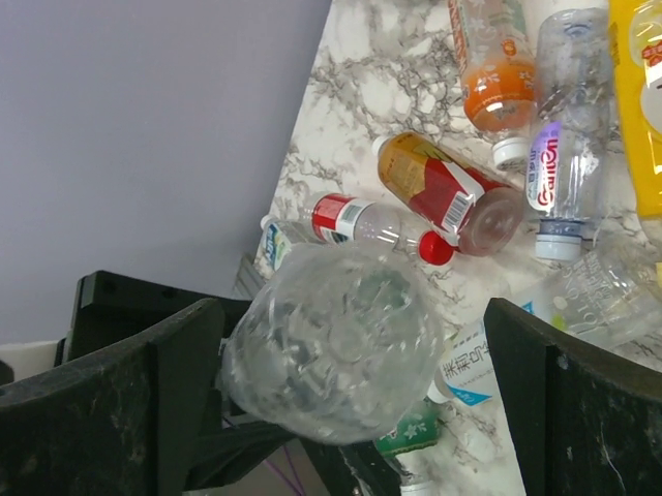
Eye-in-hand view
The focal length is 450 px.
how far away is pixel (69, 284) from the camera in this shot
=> 740 millimetres
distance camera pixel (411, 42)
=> 526 millimetres
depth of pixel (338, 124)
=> 639 millimetres
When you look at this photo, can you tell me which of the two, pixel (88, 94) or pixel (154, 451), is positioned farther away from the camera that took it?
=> pixel (88, 94)
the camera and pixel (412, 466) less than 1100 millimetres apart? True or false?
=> true
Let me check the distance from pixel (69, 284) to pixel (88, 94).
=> 297 millimetres
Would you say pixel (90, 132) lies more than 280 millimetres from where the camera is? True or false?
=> true
